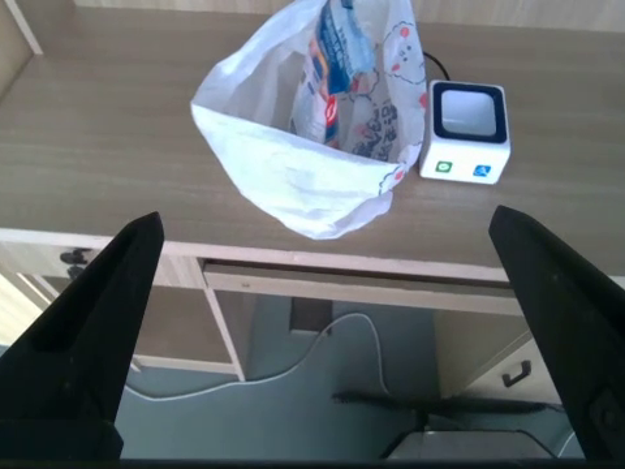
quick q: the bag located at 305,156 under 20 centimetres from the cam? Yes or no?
no
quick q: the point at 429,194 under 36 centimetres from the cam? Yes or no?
no
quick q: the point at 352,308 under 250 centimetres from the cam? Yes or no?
yes
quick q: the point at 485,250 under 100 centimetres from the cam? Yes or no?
yes
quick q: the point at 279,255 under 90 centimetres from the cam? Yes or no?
yes
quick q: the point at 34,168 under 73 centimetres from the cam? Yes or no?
yes
